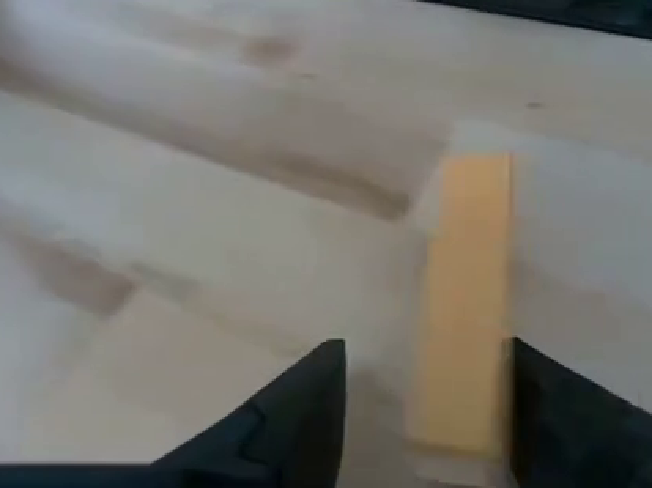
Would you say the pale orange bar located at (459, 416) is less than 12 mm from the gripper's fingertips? no
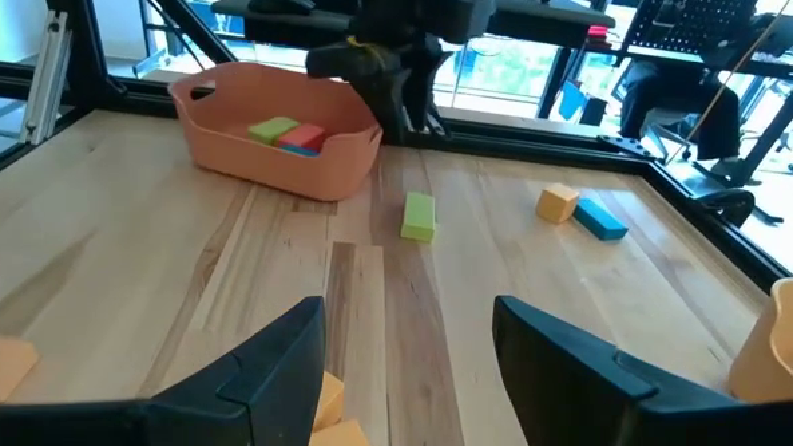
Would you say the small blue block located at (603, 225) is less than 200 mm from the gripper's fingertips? no
